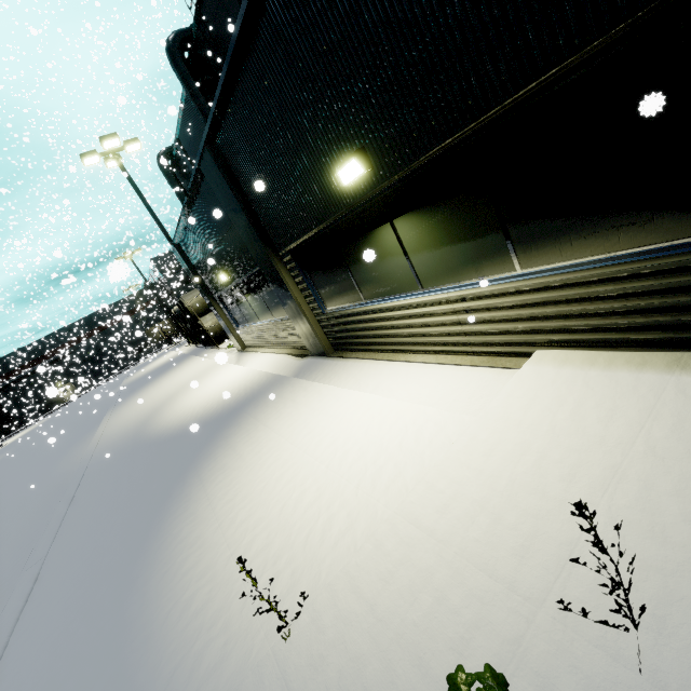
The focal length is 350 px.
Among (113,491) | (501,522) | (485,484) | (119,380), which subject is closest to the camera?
(501,522)

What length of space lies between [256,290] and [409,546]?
909 cm

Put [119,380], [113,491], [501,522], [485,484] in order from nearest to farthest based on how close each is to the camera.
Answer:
[501,522] < [485,484] < [113,491] < [119,380]

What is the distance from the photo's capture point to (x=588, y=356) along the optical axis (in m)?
3.42

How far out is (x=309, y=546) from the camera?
9.87ft

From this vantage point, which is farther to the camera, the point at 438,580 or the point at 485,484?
the point at 485,484

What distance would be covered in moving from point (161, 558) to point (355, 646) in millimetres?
2906

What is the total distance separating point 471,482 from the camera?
2775mm

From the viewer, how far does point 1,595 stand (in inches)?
229

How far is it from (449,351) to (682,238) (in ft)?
9.36

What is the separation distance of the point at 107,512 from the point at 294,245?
19.3 feet

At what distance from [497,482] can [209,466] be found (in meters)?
4.51

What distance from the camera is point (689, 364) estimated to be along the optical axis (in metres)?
2.75

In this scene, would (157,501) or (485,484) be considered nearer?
(485,484)

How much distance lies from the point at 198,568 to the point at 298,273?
17.9ft

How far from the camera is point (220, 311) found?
14.6 meters

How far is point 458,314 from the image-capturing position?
4562mm

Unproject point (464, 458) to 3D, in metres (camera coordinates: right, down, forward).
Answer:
(1.05, 0.99, 3.04)

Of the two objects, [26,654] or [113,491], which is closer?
[26,654]

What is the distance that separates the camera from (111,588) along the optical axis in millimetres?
3904

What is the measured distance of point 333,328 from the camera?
7629 millimetres

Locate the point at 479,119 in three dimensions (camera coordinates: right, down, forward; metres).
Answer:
(1.18, -1.99, 3.04)

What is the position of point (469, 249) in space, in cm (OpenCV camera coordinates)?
(144, -111, 403)
